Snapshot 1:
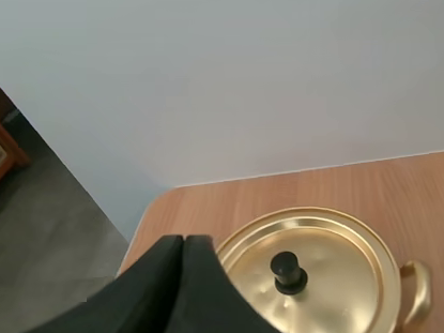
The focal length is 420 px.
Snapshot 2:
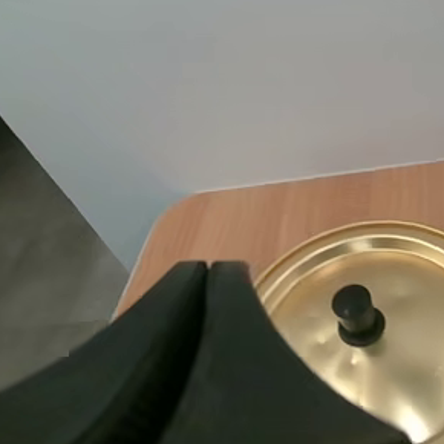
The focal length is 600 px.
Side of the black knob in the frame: right.
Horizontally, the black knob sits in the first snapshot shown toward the right.
